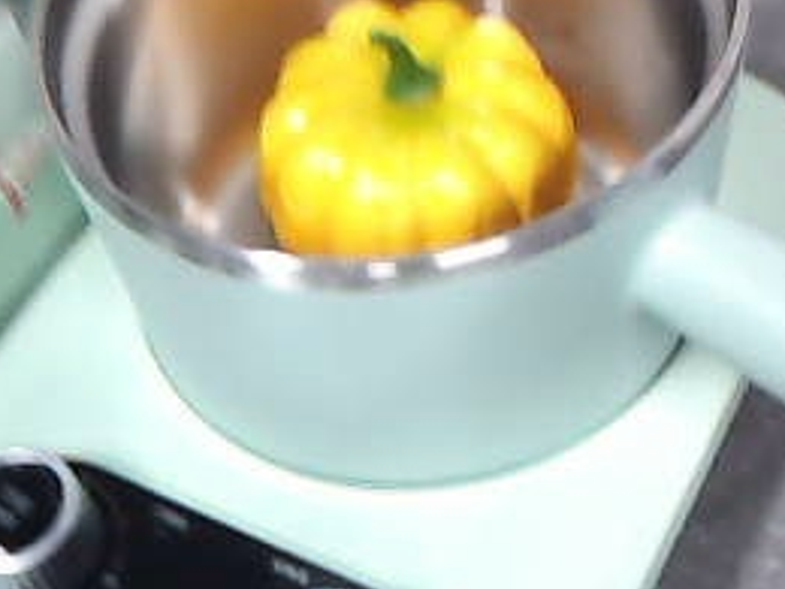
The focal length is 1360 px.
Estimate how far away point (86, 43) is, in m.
0.316
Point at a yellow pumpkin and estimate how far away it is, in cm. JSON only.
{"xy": [418, 125], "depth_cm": 32.6}
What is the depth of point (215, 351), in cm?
30.6
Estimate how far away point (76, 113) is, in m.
0.306
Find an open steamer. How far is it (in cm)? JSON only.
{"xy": [387, 300], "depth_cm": 26.8}
